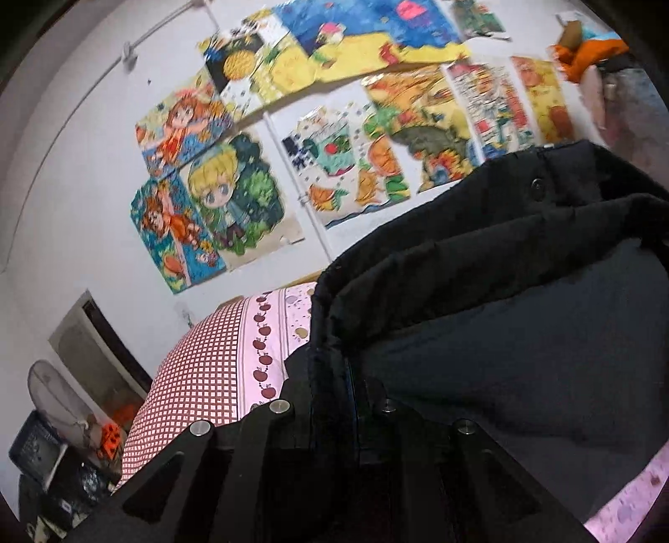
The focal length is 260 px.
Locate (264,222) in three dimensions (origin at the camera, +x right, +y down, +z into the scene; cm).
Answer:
(-17.9, -18.5, 67.6)

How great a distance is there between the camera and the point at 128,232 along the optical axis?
2.185ft

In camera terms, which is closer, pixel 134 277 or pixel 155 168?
pixel 155 168

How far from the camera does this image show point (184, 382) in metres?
0.299

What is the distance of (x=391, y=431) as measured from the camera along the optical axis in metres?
0.071

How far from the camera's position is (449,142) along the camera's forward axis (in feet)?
1.895

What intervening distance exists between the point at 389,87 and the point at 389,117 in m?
0.096

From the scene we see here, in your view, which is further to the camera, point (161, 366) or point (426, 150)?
point (426, 150)

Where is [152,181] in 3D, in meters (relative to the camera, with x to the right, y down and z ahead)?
(-0.536, -0.332, 0.599)

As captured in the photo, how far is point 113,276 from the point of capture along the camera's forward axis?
736mm

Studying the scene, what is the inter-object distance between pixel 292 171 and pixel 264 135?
130 mm

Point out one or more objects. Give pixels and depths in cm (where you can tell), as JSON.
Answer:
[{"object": "red checked pillow", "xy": [201, 376], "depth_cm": 30.5}, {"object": "large black padded jacket", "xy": [502, 326]}]

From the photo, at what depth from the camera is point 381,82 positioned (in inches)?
20.04

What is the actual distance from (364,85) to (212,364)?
2.340 feet

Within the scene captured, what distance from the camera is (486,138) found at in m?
0.562

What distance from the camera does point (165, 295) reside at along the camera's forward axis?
2.538 ft

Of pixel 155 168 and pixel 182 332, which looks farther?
pixel 182 332

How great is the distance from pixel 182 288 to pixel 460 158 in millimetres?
950
